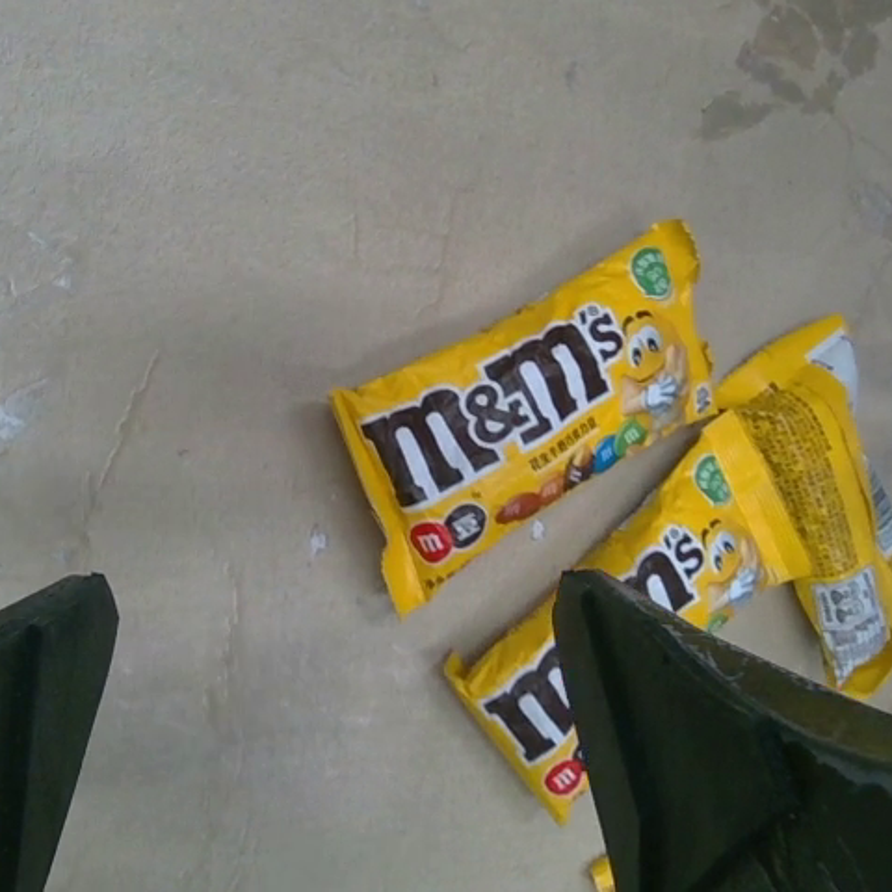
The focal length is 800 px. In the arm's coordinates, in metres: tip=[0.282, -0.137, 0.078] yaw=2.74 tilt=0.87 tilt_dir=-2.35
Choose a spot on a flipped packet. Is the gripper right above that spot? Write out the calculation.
Flipped packet: pixel (484, 428)
Spot straight below the gripper: (246, 541)
Offset right in the picture ≈ 0.059 m
Offset up in the picture ≈ 0.029 m
Picture right, in the arm's axes = (cos(yaw), sin(yaw)) = (cos(2.74), sin(2.74)) = (-0.920, 0.391)
Picture up, in the arm's axes = (-sin(yaw), cos(yaw)) = (-0.391, -0.920)
Move = offset right · picture right + offset up · picture up = 0.059 · (-0.920, 0.391) + 0.029 · (-0.391, -0.920) = (-0.066, -0.004) m
Target = tip + move = (0.282, -0.137) + (-0.066, -0.004) = (0.216, -0.141) m
Length of the move = √((-0.066)² + (-0.004)²) = 0.066 m
Lined up (within 0.02 m)? 0.066 ≥ 0.02, so no
